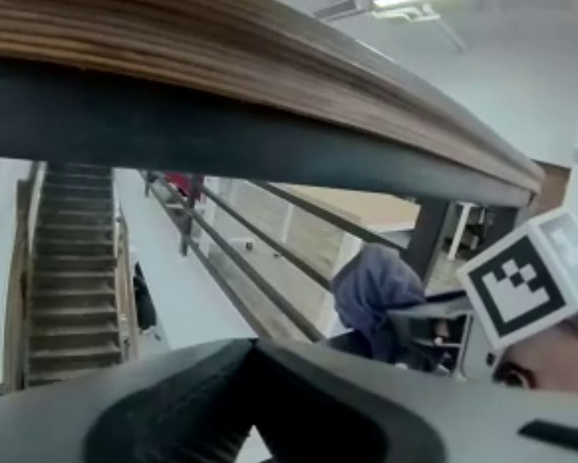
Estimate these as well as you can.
distance camera to the bluish-purple cloth @ (x=374, y=287): 0.32 m
depth at the spot at pixel (x=489, y=120): 3.54 m
distance from camera to the spot at pixel (x=30, y=332): 2.92 m
the bluish-purple cloth @ (x=374, y=287) → the spot at pixel (x=257, y=24) length: 0.27 m
more distant: the spot at pixel (x=66, y=340) or the spot at pixel (x=80, y=209): the spot at pixel (x=80, y=209)
the spot at pixel (x=257, y=24) distance to camera: 0.14 m
depth of the spot at pixel (x=400, y=104): 0.17 m
the spot at pixel (x=38, y=146) z-depth: 0.13 m
